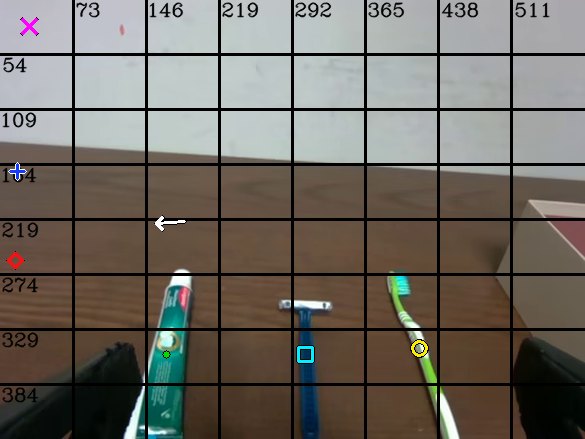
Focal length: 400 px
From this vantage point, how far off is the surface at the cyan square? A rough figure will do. 300mm
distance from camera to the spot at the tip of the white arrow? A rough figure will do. 443mm
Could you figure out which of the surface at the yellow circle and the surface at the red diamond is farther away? The surface at the red diamond
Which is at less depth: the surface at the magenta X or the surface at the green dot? The surface at the green dot
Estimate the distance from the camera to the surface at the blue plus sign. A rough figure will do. 525mm
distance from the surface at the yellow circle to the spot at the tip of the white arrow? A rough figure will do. 300mm
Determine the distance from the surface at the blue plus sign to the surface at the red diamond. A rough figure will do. 203mm
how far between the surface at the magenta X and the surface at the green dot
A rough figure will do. 475mm
